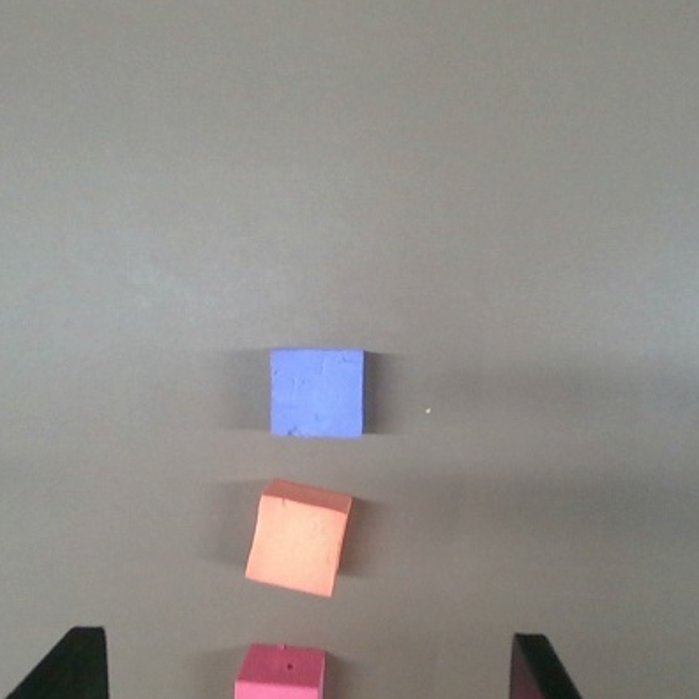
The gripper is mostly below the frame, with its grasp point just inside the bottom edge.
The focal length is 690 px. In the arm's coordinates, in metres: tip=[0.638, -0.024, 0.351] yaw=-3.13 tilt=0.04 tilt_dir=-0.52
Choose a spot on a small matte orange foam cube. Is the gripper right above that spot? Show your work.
Small matte orange foam cube: at (302, 519)
Going straight down, the gripper lands at: (355, 462)
Offset right in the picture ≈ -0.034 m
Offset up in the picture ≈ -0.032 m
Picture right, in the arm's axes = (cos(yaw), sin(yaw)) = (cos(-3.13), sin(-3.13)) = (-1.000, -0.012)
Picture up, in the arm's axes = (-sin(yaw), cos(yaw)) = (0.012, -1.000)
Move = offset right × picture right + offset up × picture up = -0.034 × (-1.000, -0.012) + (-0.032) × (0.012, -1.000) = (0.034, 0.032) m
New position = tip + move = (0.638, -0.024) + (0.034, 0.032) = (0.672, 0.008) m
Length of the move = √(0.034² + 0.032²) = 0.047 m
Lined up (within 0.02 m)? 0.047 ≥ 0.02, so no
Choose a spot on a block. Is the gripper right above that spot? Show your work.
Block: at (279, 689)
Going straight down, the gripper lands at: (355, 462)
Offset right in the picture ≈ -0.054 m
Offset up in the picture ≈ -0.154 m
Picture right, in the arm's axes = (cos(yaw), sin(yaw)) = (cos(-3.13), sin(-3.13)) = (-1.000, -0.012)
Picture up, in the arm's axes = (-sin(yaw), cos(yaw)) = (0.012, -1.000)
Move = offset right × picture right + offset up × picture up = -0.054 × (-1.000, -0.012) + (-0.154) × (0.012, -1.000) = (0.052, 0.155) m
New position = tip + move = (0.638, -0.024) + (0.052, 0.155) = (0.690, 0.131) m
Length of the move = √(0.052² + 0.155²) = 0.163 m
Lined up (within 0.02 m)? 0.163 ≥ 0.02, so no
